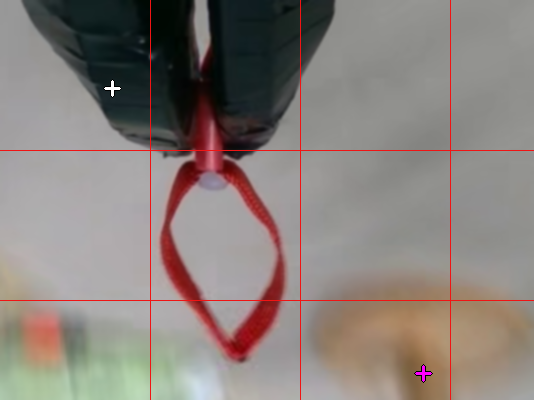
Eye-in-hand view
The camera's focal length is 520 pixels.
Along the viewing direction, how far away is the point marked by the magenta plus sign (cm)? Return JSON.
{"estimate_cm": 29}
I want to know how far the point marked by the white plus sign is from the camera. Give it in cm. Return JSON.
{"estimate_cm": 7}
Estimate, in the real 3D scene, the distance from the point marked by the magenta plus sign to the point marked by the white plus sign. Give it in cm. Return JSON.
{"estimate_cm": 27}
